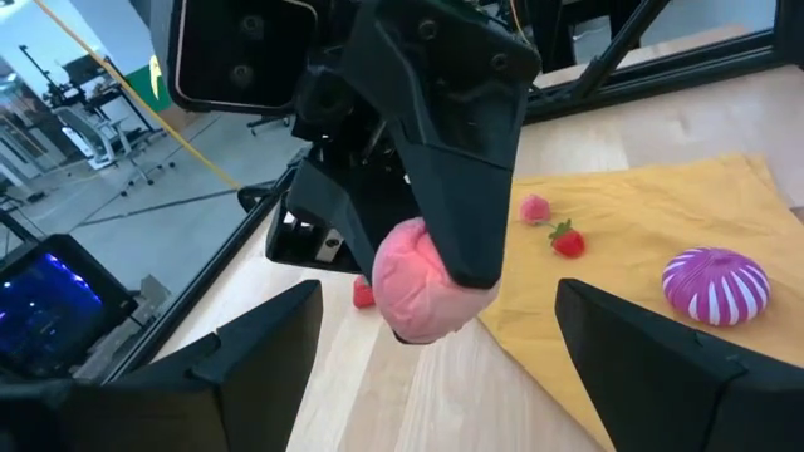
Mirror the photo across its vertical centre line. From the strawberry near <568, 244>, which way is the purple striped ball near <716, 286> now, left or right?

Left

With x counting up from the image's left edge, would assigning the pink ball near <429, 306>'s x to the purple striped ball near <716, 286> by mistake give an x that is too large or too small?

Too small

If the photo is flipped horizontally, on which side of the pink ball near <429, 306> would the strawberry near <568, 244> appear: left or right?

Left

